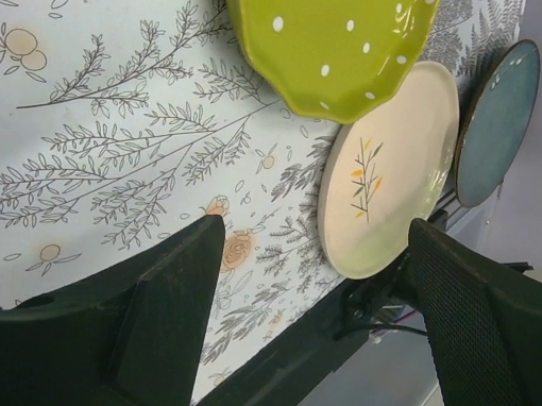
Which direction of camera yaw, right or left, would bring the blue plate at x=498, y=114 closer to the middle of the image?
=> Right
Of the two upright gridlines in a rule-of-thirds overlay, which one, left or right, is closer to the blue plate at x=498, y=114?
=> Right
